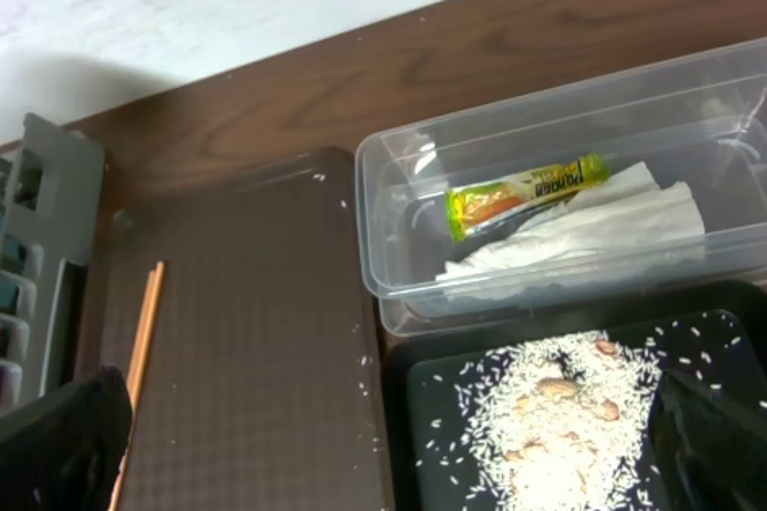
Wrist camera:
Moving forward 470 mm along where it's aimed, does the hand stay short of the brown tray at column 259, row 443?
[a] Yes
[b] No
b
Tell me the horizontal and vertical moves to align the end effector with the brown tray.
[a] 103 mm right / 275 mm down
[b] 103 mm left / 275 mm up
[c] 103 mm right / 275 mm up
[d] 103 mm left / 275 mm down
d
